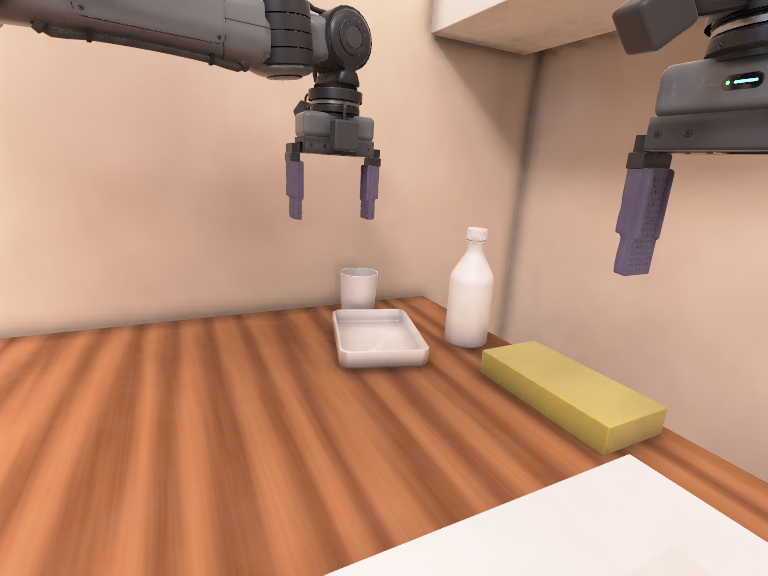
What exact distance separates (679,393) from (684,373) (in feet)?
0.12

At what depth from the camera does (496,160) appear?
95.1 cm

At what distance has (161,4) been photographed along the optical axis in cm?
39.3

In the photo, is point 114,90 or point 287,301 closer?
point 114,90

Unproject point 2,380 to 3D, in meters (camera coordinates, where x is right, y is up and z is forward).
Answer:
(-0.466, -0.113, 0.519)

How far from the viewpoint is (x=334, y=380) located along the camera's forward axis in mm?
563

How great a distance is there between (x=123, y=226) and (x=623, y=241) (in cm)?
68.5

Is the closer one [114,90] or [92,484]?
[92,484]

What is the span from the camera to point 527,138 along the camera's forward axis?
3.192 feet

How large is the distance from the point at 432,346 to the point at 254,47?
47.4cm

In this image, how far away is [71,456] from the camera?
15.64 inches

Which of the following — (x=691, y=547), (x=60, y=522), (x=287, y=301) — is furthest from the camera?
(x=287, y=301)

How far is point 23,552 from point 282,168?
604 millimetres

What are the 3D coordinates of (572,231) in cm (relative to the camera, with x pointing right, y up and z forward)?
(39.3, 11.8, 88.5)

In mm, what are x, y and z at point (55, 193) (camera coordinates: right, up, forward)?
(-476, 137, 615)

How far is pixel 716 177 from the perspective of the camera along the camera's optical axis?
0.65 metres

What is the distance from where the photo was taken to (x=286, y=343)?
66.8 cm

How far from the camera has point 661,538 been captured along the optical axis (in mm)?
274

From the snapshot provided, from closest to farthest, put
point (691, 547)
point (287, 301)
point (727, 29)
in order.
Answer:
point (727, 29)
point (691, 547)
point (287, 301)

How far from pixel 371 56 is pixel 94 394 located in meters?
0.68

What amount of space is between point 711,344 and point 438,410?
1.591ft

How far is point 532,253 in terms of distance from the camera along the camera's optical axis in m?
0.99

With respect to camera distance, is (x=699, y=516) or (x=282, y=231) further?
(x=282, y=231)
